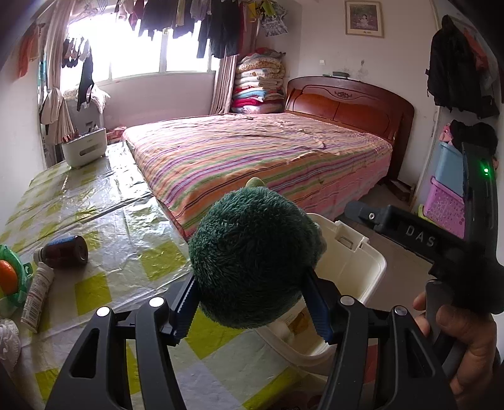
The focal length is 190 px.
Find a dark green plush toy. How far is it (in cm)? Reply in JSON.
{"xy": [252, 255], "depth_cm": 8.9}
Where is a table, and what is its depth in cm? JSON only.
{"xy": [110, 221], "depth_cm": 28.2}
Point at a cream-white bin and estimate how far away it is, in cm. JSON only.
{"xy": [375, 268], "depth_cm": 24.4}
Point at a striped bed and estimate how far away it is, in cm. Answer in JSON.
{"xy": [252, 158], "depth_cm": 54.0}
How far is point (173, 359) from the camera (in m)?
0.127
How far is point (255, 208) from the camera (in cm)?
9.5
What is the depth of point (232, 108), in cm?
261.7
